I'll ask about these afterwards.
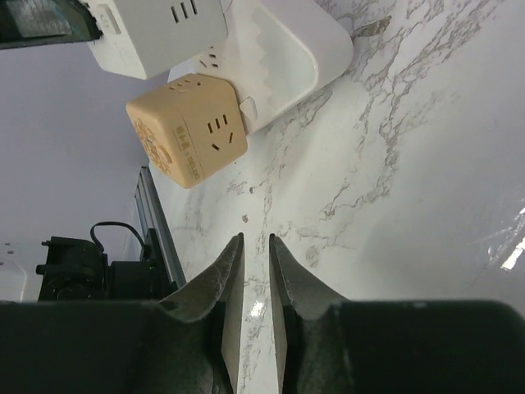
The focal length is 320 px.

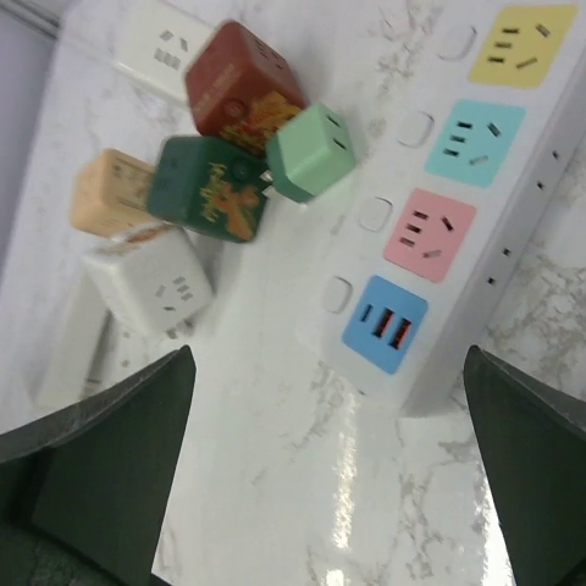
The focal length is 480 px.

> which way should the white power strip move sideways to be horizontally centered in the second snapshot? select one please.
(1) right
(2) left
2
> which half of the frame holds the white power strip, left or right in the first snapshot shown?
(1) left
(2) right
1
